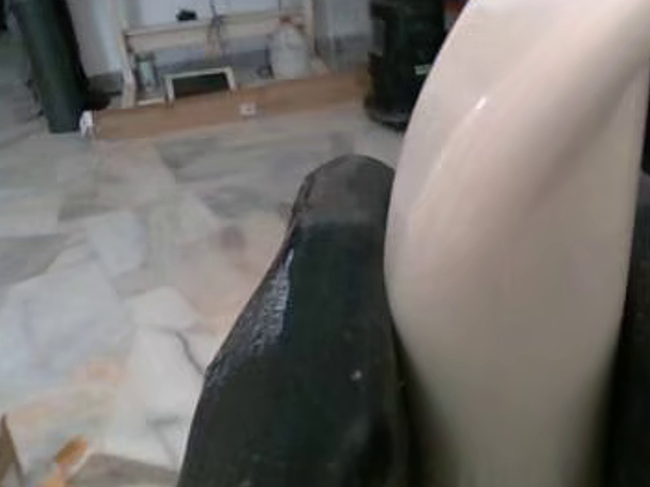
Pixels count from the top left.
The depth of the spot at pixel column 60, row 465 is 1.208 m.
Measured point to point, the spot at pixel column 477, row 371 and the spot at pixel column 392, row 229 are 0.014 m apart.
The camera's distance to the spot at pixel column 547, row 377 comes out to 0.062 m.
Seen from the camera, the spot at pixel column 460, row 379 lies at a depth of 0.062 m.
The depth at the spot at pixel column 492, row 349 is 0.060 m.
